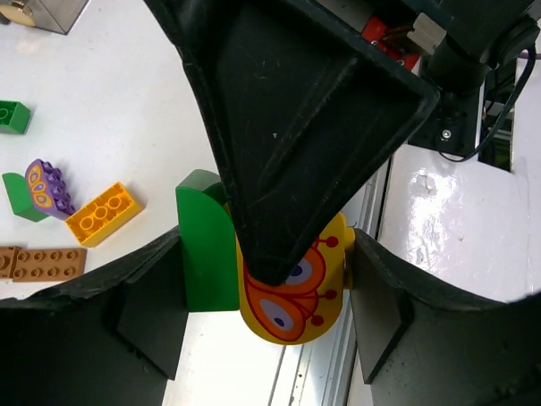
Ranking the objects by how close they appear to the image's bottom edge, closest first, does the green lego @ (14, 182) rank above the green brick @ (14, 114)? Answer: yes
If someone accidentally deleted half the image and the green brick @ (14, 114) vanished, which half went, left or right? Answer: left
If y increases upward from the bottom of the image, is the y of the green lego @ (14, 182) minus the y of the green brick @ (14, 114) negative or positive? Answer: negative
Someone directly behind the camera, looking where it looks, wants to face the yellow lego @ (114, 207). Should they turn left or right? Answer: left
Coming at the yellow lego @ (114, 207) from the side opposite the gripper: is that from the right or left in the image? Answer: left
